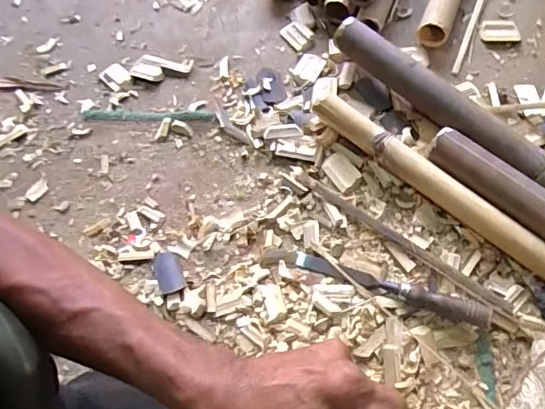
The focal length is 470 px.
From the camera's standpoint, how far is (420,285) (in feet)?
1.901

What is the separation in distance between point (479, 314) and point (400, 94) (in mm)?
327

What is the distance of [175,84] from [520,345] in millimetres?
611

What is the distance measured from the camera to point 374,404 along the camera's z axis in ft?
0.987

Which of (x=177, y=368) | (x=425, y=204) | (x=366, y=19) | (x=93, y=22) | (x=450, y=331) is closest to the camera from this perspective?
(x=177, y=368)

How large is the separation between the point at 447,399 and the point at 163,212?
426 millimetres

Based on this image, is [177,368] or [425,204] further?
[425,204]

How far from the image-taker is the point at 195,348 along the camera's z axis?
0.344 m

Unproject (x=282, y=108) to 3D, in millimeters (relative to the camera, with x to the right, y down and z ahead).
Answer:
(17, -148, 703)

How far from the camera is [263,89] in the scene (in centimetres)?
71.9

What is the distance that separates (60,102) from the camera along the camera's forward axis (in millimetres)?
756

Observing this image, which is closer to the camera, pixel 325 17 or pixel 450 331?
pixel 450 331

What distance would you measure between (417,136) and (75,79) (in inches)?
21.73

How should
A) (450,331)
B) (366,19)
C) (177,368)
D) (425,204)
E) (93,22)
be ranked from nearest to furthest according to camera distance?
(177,368)
(450,331)
(425,204)
(366,19)
(93,22)

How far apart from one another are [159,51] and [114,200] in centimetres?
26.3

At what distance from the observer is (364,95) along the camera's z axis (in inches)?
27.75

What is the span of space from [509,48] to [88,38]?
71.3 cm

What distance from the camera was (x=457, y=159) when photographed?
58.9 cm

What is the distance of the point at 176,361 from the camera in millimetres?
326

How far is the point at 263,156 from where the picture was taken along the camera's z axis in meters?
0.674

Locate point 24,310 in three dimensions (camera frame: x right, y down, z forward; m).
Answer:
(-0.159, 0.067, 0.330)

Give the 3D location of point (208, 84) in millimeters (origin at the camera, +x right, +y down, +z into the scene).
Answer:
(-100, -192, 741)

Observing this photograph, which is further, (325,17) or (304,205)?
(325,17)
